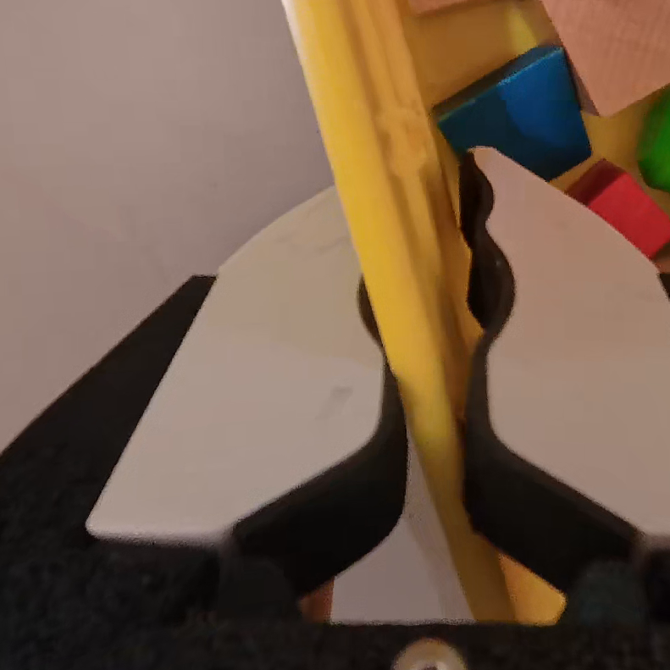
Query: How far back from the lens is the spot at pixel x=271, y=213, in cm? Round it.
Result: Looking through the camera, the spot at pixel x=271, y=213 is about 18 centimeters away.
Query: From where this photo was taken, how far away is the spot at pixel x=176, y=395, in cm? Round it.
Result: Looking through the camera, the spot at pixel x=176, y=395 is about 8 centimeters away.
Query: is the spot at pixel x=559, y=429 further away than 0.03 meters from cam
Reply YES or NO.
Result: YES.
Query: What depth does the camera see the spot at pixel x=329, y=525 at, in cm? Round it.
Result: In camera coordinates, the spot at pixel x=329, y=525 has a depth of 7 centimeters.
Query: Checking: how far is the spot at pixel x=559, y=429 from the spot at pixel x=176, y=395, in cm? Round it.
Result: The real-world distance between the spot at pixel x=559, y=429 and the spot at pixel x=176, y=395 is approximately 4 centimeters.
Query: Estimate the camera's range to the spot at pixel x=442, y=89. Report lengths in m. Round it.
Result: From the lens, the spot at pixel x=442, y=89 is about 0.15 meters away.
